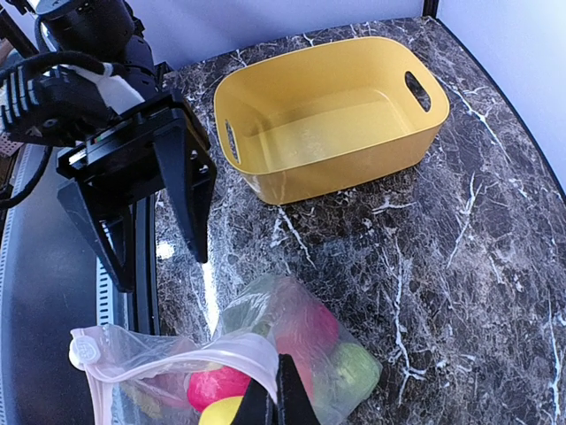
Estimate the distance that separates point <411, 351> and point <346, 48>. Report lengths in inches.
Approx. 18.1 in

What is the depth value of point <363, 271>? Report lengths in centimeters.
Approx. 39.3 cm

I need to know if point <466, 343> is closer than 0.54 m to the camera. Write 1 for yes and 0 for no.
1

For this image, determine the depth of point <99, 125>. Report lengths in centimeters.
Approx. 12.9 cm

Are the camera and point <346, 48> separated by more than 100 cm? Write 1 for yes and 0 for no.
0

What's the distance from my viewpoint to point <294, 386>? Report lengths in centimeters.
Approx. 7.2 cm

